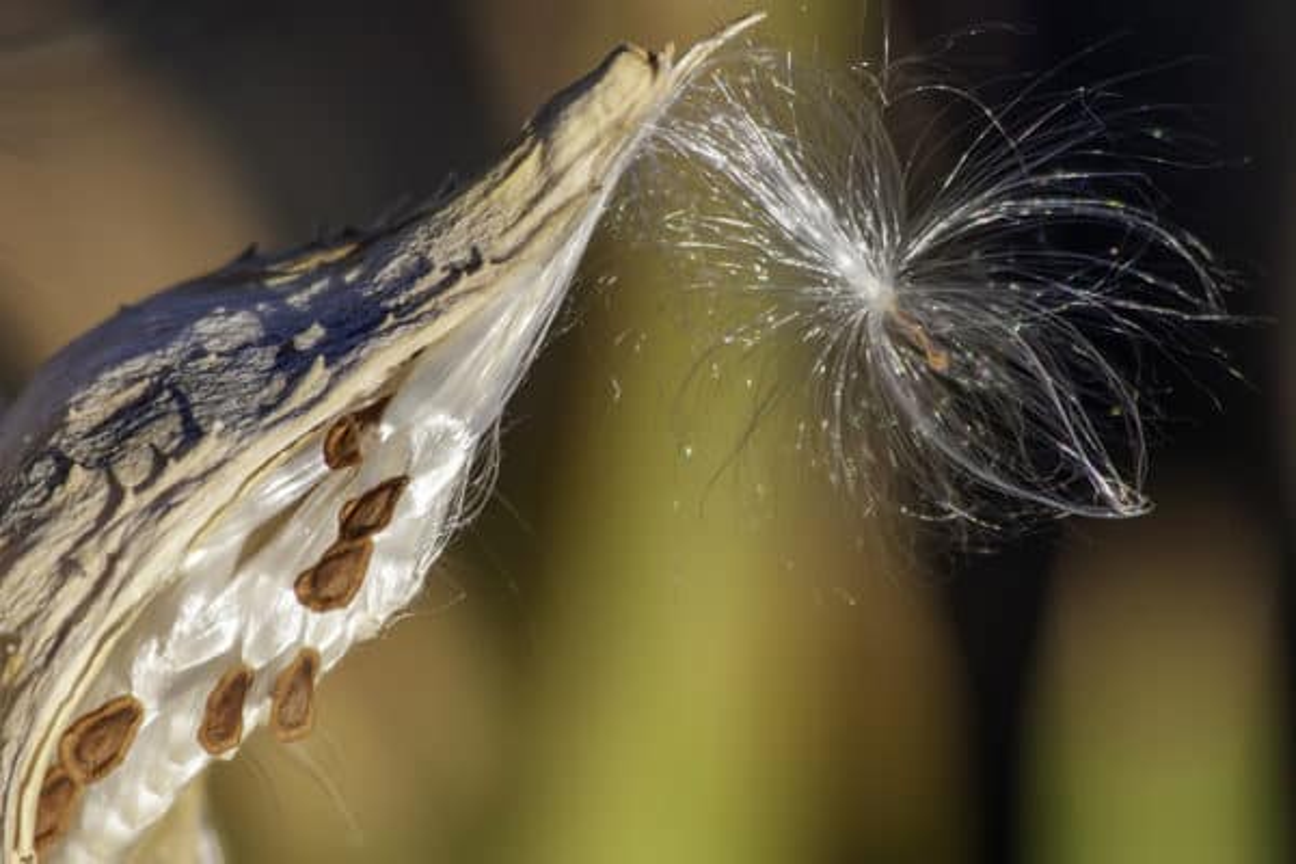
How much further from the lens than the flat brown seed at (294, 698) is the seed parachute at (942, 271)?
1.2 inches
What is the distance between the camera and the brown seed at (100, 739)?
5.5 inches
How far off is the point at (1, 646) from whoever took this picture?
5.3 inches
Which of the point at (268, 450) or the point at (1029, 98) is the shorter distance from the camera?
the point at (268, 450)
